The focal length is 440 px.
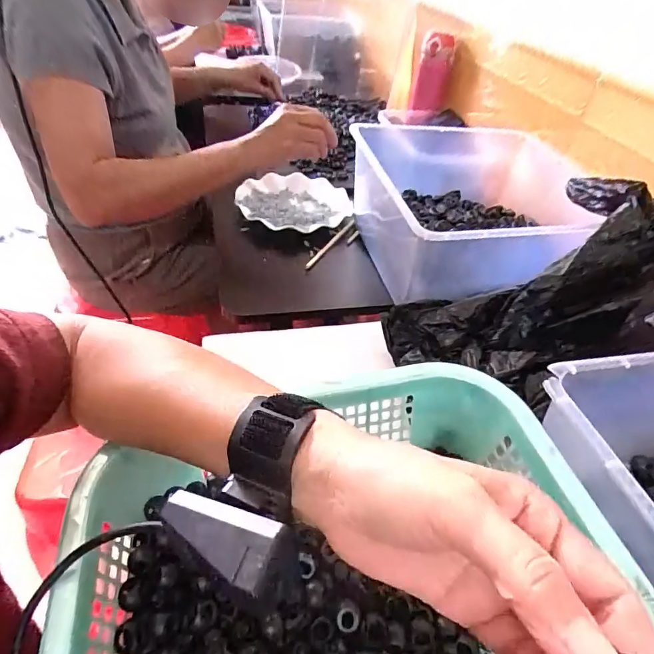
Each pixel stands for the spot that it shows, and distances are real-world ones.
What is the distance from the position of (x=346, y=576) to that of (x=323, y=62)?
1154 millimetres

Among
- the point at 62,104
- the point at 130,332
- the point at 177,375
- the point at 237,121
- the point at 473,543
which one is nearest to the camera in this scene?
the point at 473,543

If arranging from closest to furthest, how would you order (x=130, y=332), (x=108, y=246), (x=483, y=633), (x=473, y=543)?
(x=473, y=543), (x=483, y=633), (x=130, y=332), (x=108, y=246)

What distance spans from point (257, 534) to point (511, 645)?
0.375 feet

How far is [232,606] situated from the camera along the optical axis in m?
0.269

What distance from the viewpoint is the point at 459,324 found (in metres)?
0.469

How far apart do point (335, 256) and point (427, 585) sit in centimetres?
51.0

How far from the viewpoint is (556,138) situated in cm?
65.3

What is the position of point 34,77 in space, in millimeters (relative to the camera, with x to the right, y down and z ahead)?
(-368, -313, 554)

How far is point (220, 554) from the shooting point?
0.639 feet

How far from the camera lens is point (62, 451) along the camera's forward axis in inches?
25.31

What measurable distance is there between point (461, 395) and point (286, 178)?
1.772ft

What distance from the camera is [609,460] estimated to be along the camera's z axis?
0.250 meters

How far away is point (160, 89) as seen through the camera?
2.464 feet

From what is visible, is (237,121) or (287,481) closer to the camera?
(287,481)

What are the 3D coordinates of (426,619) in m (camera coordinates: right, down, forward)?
(0.064, 0.189, 0.284)

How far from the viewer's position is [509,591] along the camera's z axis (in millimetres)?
136

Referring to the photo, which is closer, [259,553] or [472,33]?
[259,553]

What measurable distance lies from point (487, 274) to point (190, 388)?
0.381 metres

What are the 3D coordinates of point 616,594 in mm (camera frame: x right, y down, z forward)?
(102, 94, 155)

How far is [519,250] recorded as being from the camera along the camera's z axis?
19.15 inches

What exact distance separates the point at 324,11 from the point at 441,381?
1.116m
